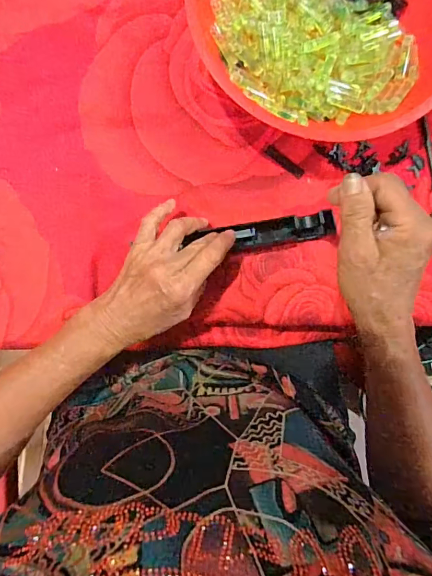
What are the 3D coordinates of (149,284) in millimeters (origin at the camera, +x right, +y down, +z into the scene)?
(-56, -3, 336)

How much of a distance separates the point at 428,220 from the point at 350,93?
18.8 cm

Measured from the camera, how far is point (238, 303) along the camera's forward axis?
41.4 centimetres

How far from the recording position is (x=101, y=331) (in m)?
0.346

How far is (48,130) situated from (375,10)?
1.127 feet

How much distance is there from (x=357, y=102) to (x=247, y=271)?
0.194m

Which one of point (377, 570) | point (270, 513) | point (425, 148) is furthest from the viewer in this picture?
point (425, 148)

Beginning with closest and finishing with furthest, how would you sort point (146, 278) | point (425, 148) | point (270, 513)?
1. point (270, 513)
2. point (146, 278)
3. point (425, 148)

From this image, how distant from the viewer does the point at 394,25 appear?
1.266 feet

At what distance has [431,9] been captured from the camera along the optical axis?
1.245 feet

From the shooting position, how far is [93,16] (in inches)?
15.73

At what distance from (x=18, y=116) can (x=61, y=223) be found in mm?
118

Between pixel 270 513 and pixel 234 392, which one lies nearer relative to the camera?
pixel 270 513

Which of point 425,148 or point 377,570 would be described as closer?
point 377,570

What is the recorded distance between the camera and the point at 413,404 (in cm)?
31.2

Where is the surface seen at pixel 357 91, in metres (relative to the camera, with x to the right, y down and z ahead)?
(0.135, -0.190, 0.390)

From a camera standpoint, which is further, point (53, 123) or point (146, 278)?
point (53, 123)

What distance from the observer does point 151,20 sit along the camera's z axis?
0.402 m

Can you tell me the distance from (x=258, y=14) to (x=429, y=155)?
223mm

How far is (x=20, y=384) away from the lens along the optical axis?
13.19 inches

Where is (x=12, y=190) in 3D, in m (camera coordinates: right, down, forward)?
(-0.203, -0.098, 0.393)

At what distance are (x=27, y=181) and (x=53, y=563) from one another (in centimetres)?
32.6

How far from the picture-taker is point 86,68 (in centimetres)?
39.7
